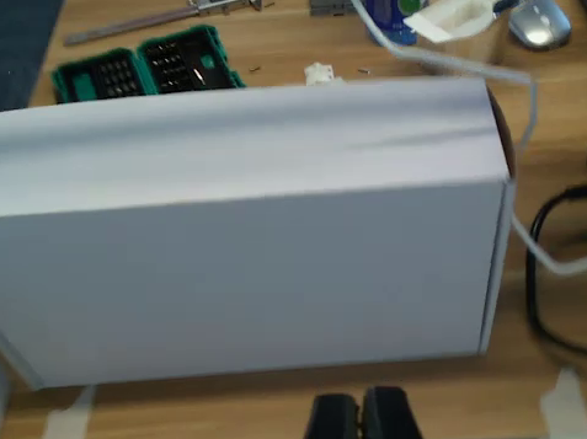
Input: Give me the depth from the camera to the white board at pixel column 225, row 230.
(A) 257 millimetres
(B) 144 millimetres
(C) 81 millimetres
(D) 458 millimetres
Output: (D)
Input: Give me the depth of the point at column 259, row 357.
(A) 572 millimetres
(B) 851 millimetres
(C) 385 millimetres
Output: (A)
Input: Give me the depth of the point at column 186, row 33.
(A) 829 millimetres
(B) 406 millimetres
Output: (A)
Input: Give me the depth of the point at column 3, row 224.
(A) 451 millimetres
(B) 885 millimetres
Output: (A)
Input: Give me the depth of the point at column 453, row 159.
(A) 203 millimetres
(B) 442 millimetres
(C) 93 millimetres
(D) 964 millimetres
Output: (B)
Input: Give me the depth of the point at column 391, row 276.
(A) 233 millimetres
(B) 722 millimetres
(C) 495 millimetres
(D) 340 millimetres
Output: (C)
